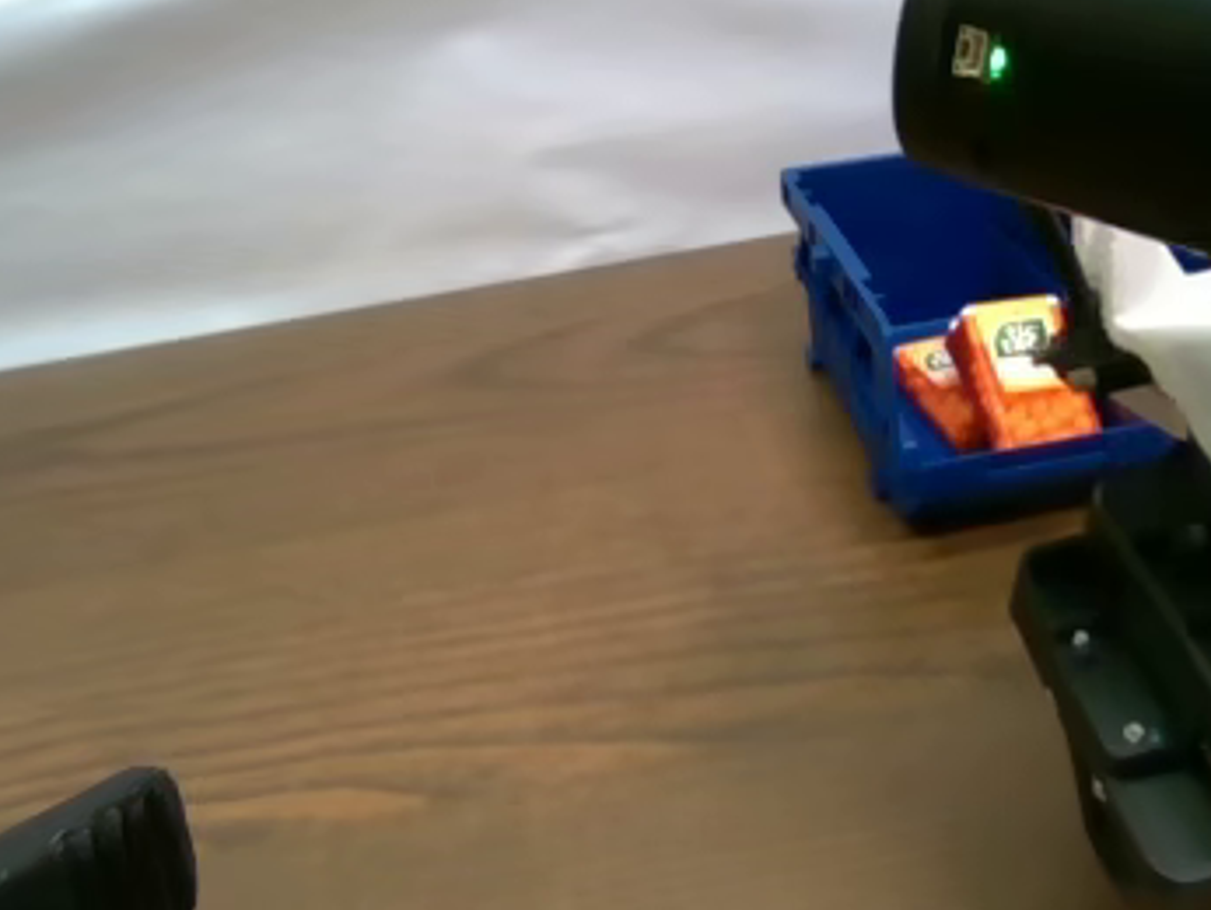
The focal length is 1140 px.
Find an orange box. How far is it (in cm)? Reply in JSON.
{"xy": [1037, 411], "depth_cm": 38.6}
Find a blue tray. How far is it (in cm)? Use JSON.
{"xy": [915, 250], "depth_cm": 49.7}
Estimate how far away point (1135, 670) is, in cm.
21.4
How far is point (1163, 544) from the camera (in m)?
0.210
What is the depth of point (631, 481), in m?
0.442
